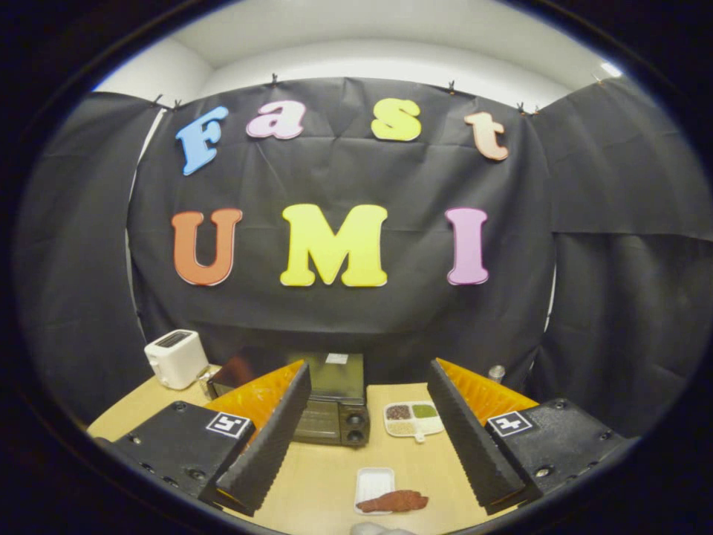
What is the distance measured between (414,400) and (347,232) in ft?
2.131

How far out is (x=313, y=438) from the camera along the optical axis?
0.359 meters

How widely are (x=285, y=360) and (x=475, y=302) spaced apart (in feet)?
2.150

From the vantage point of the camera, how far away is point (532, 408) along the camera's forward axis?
0.194ft

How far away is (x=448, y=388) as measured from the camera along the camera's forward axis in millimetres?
101

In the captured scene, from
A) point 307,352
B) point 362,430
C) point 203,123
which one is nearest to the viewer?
point 362,430

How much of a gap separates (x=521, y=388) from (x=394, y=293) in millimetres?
885

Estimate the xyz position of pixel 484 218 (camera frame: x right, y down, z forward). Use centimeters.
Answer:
(45.5, -20.6, 75.1)

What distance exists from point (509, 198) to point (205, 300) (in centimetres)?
121.4

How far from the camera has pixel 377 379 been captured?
0.776 meters

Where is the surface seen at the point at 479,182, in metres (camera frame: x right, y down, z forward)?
(0.452, -0.368, 0.753)

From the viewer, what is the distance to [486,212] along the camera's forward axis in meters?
0.750

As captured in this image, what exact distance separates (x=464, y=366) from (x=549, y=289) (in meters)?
0.523

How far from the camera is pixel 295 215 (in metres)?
0.769

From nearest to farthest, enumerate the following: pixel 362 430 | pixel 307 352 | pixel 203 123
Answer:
pixel 362 430 → pixel 307 352 → pixel 203 123

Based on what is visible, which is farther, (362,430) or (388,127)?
(388,127)

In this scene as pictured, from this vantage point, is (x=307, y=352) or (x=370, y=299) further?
(x=370, y=299)

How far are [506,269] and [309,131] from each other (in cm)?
94.1

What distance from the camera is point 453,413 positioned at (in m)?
0.087

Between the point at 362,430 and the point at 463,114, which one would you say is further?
the point at 463,114

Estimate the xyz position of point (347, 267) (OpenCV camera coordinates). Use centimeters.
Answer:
(-2.8, 0.1, 78.0)

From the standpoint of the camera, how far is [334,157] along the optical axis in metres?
0.754

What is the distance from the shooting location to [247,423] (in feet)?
0.212
